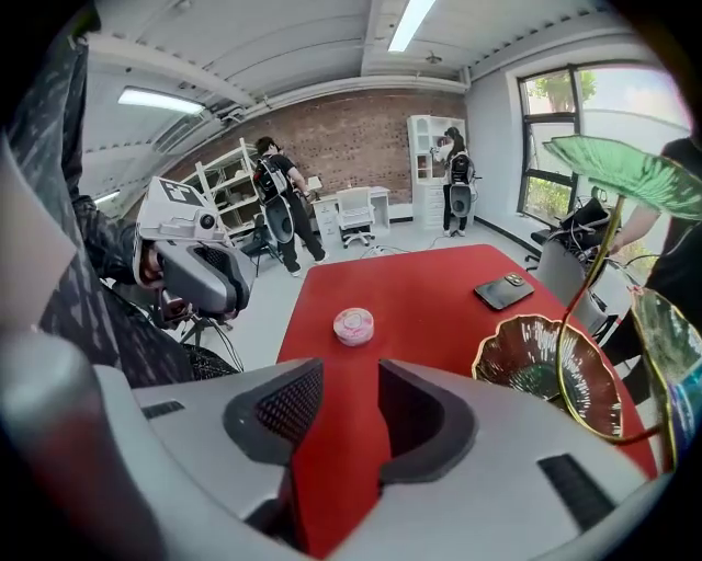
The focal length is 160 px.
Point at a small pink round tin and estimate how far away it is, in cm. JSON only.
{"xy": [354, 325], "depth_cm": 26.6}
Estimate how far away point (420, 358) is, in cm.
22.2
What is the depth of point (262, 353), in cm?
120.2
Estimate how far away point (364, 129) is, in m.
2.313
